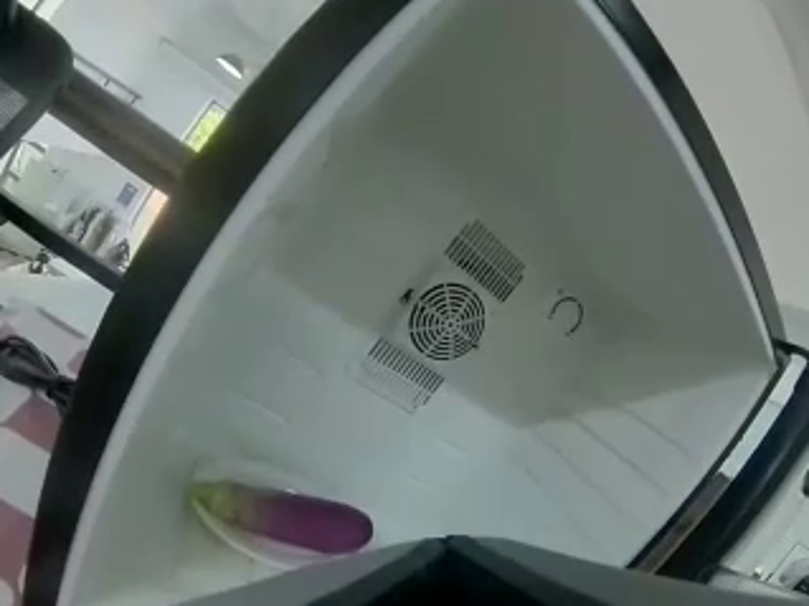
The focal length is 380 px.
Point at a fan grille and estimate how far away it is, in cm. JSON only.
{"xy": [445, 325], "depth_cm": 40.6}
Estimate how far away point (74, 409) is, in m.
0.12
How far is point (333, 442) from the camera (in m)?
0.42
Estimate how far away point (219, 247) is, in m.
0.12
